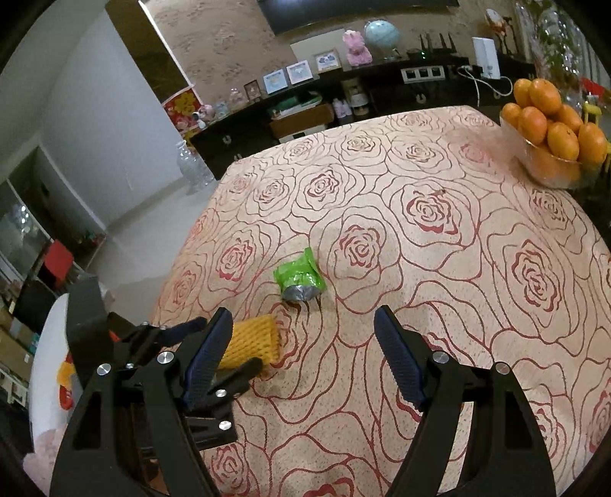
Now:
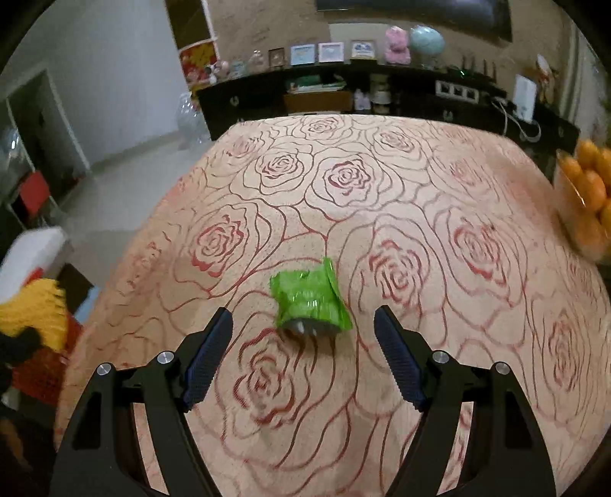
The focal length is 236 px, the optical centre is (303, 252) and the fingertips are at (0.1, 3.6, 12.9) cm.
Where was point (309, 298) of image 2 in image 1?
[295, 273]
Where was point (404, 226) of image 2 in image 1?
[366, 211]
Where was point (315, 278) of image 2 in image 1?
[299, 261]
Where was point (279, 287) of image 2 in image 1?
[278, 274]
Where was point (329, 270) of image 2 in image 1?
[309, 255]
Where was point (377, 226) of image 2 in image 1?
[344, 217]
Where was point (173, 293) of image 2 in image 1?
[210, 299]
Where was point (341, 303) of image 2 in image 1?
[320, 274]
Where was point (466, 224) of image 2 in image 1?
[418, 195]
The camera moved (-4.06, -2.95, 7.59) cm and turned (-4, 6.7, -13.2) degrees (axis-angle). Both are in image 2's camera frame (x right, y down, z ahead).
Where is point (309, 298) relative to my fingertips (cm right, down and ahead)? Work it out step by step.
Same point in image 1: (295, 273)
Lens distortion: small
Corrected for the turn = (295, 273) rotated by (4, -6.7, 13.2) degrees = (265, 251)
Parallax in y = 251 - 298 = -47 px
Pixels from centre = 251 - 252 = -1 px
Depth = (focal length × move down - pixels from centre × move ahead) / parallax = (236 × (-2.95) - (-1) × 7.59) / (-47) = (-696.2 - (-7.59)) / (-47) = -688.61 / (-47) = 14.7 cm
Right of the camera = (x - centre x) × depth / focal length = (309 - 303) × 14.7 / 236 = 0.4 cm
Down from the camera = (y - centre y) × depth / focal length = (298 - 252) × 14.7 / 236 = 2.9 cm
Offset = (right, down, depth) - fingertips = (0.4, 2.9, 14.7) - (0.1, 3.6, 12.9) = (0.3, -0.7, 1.8) cm
Would closing now pinch that exact spot? no
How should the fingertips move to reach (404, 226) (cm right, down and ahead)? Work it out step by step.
Same point in image 1: (366, 211)
Lens distortion: too large to triangulate
Estimated depth ≈ 20.8 cm
Right of the camera ≈ 9.6 cm
Down from the camera ≈ -2.4 cm
Offset = (right, down, depth) - fingertips = (9.6, -2.4, 20.8) - (0.1, 3.6, 12.9) = (9.5, -6.0, 7.9) cm
Would closing now pinch that exact spot? no
